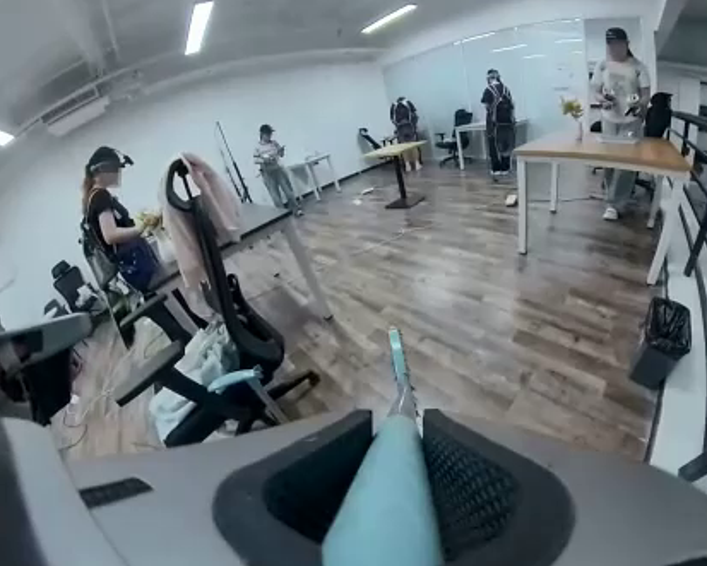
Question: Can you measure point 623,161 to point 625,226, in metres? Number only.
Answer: 1.184

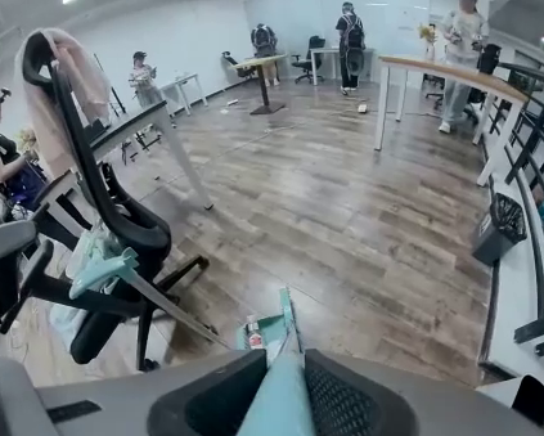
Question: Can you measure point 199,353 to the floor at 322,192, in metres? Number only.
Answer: 1.197

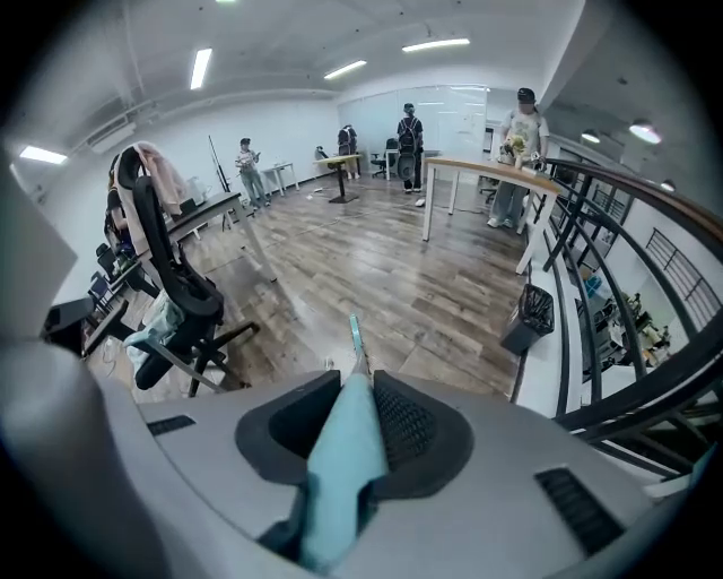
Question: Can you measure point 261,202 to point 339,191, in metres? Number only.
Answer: 1.923

